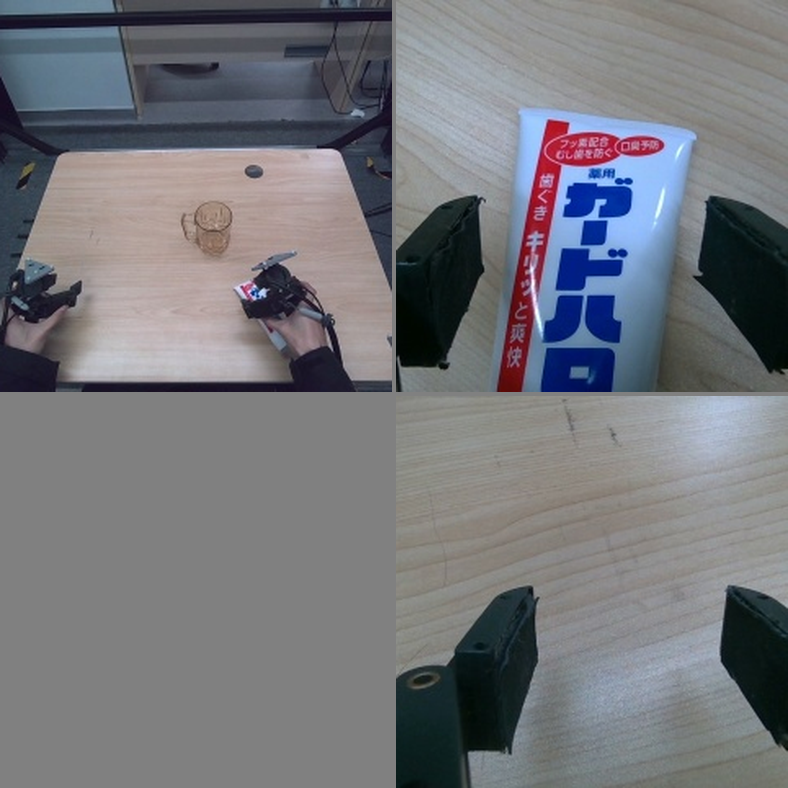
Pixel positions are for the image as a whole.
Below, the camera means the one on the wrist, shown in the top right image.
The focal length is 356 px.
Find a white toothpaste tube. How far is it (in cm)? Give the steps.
Pixel: (599, 270)
Endpoints: (508, 248), (671, 266)
Size in the image = √((671 − 508)² + (266 − 248)²) = 164 px
Real size ≈ 4.9 cm
Distance = focal length × real size ÷ size in the image = 356 × 4.9 ÷ 164 = 10.6 cm
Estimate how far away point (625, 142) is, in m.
0.117
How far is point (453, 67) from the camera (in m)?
0.141
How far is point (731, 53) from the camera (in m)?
0.136
